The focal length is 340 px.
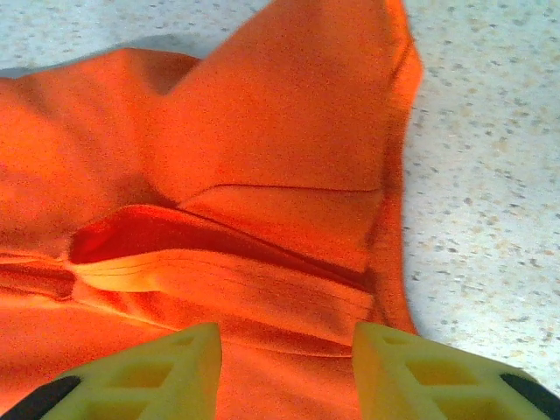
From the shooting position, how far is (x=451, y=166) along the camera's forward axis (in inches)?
6.42

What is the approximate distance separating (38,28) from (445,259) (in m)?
0.28

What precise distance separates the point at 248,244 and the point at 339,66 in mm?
92

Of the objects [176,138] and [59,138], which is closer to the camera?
[176,138]

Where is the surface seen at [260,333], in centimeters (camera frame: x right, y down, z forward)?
(-1.1, 6.2, 17.7)

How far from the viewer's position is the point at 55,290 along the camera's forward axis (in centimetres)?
20.4

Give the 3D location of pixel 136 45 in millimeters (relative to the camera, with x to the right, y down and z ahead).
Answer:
(-84, -98, 198)

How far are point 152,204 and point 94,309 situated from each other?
0.252 ft

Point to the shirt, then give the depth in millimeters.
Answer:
(262, 175), 159 millimeters

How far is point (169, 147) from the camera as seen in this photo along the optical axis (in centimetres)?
17.3

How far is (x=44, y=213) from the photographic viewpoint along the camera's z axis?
20.5cm

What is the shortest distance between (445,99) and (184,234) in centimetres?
14.3

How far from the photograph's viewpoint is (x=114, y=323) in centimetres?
20.4

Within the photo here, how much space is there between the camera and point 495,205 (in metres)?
0.16

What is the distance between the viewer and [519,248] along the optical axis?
0.519 ft

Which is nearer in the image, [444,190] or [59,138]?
[444,190]

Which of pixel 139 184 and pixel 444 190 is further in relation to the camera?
pixel 139 184

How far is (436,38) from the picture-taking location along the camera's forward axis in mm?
161
